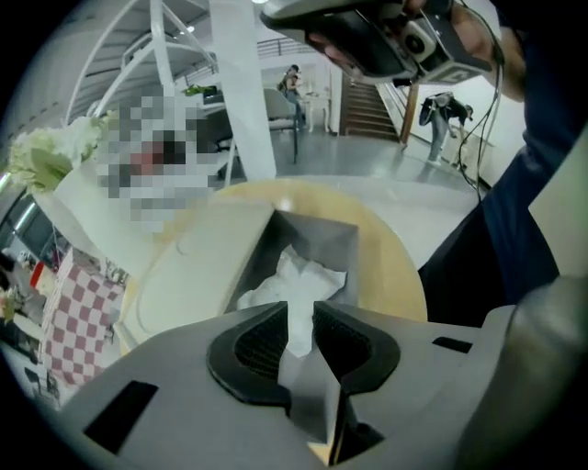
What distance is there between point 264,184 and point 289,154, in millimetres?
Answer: 1638
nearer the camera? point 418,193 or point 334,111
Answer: point 418,193
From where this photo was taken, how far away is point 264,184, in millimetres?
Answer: 392
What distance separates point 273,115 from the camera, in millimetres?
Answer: 1080
